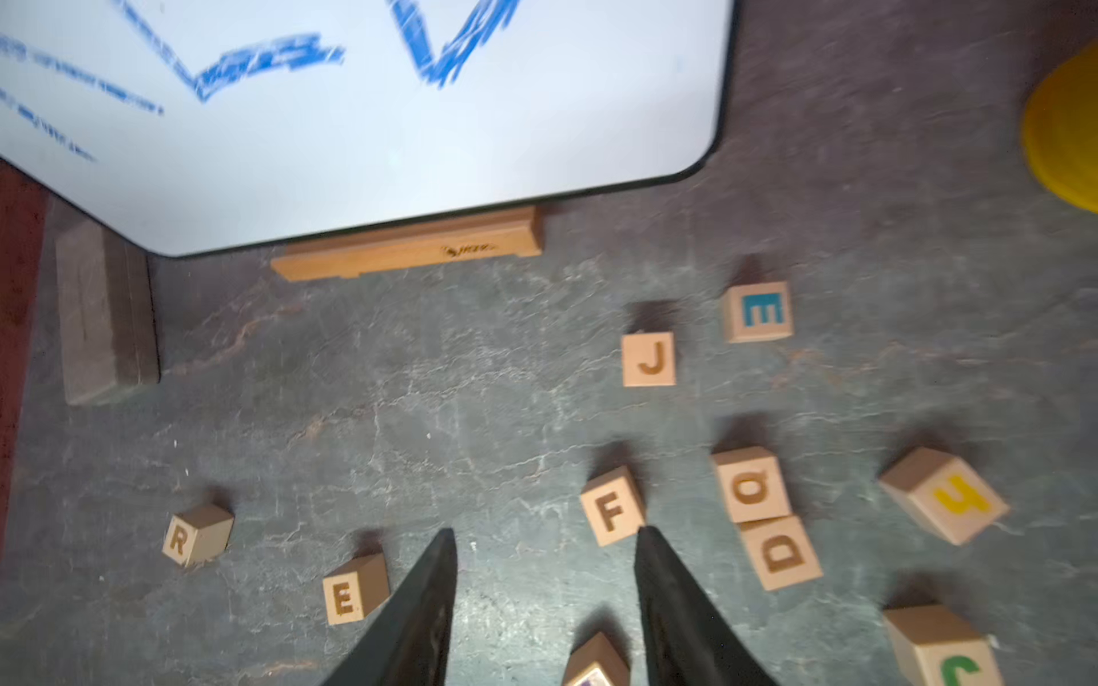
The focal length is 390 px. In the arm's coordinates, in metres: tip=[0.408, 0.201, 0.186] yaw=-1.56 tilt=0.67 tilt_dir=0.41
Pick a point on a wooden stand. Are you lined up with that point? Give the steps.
Wooden stand: at (505, 232)
Where the gripper would land if it went straight down: (618, 455)
Offset right in the picture ≈ -0.056 m
Offset up in the picture ≈ 0.125 m
Picture right, in the arm's axes = (cos(yaw), sin(yaw)) = (cos(-1.56), sin(-1.56)) = (0.011, -1.000)
Picture up, in the arm's axes = (-sin(yaw), cos(yaw)) = (1.000, 0.011)
Move = offset right · picture right + offset up · picture up = -0.056 · (0.011, -1.000) + 0.125 · (1.000, 0.011) = (0.124, 0.057) m
Target = tip + move = (0.408, 0.201) + (0.124, 0.057) = (0.532, 0.258) m
Distance to move = √(0.124² + 0.057²) = 0.136 m
Lined up (within 0.02 m)? 0.136 ≥ 0.02, so no
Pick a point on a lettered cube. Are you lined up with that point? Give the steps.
Lettered cube: at (932, 482)
Where the gripper would land if it went straight down: (618, 455)
Offset right in the picture ≈ 0.155 m
Offset up in the picture ≈ -0.002 m
Picture right, in the arm's axes = (cos(yaw), sin(yaw)) = (cos(-1.56), sin(-1.56)) = (0.011, -1.000)
Picture up, in the arm's axes = (-sin(yaw), cos(yaw)) = (1.000, 0.011)
Move = offset right · picture right + offset up · picture up = 0.155 · (0.011, -1.000) + (-0.002) · (1.000, 0.011) = (0.000, -0.155) m
Target = tip + move = (0.408, 0.201) + (0.000, -0.155) = (0.408, 0.046) m
Distance to move = √(0.000² + (-0.155)²) = 0.155 m
Lined up (within 0.02 m)? 0.155 ≥ 0.02, so no
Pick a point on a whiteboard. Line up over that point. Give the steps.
Whiteboard: at (219, 122)
Where the gripper would land if it went straight down: (618, 455)
Offset right in the picture ≈ -0.190 m
Offset up in the picture ≈ 0.169 m
Picture right, in the arm's axes = (cos(yaw), sin(yaw)) = (cos(-1.56), sin(-1.56)) = (0.011, -1.000)
Picture up, in the arm's axes = (-sin(yaw), cos(yaw)) = (1.000, 0.011)
Move = offset right · picture right + offset up · picture up = -0.190 · (0.011, -1.000) + 0.169 · (1.000, 0.011) = (0.167, 0.192) m
Target = tip + move = (0.408, 0.201) + (0.167, 0.192) = (0.575, 0.393) m
Distance to move = √(0.167² + 0.192²) = 0.254 m
Lined up before moving (within 0.02 m)? 0.254 ≥ 0.02, so no
